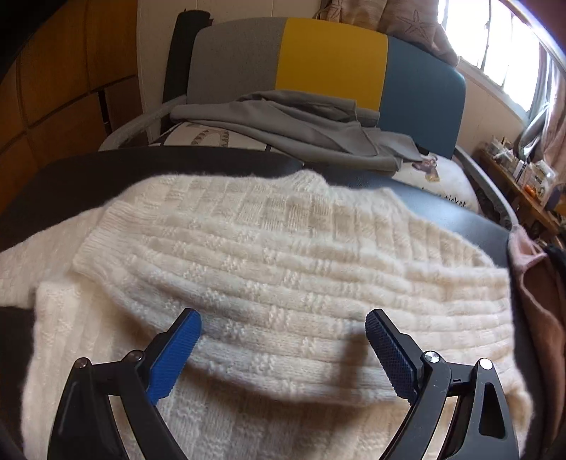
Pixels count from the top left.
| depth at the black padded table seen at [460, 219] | 25.9 centimetres |
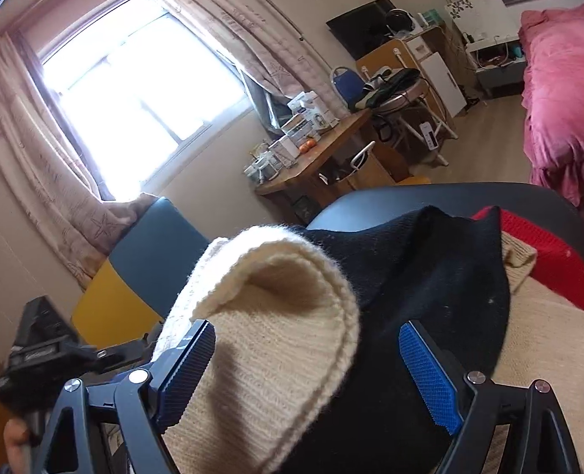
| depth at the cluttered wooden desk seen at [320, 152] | 101.2 centimetres |
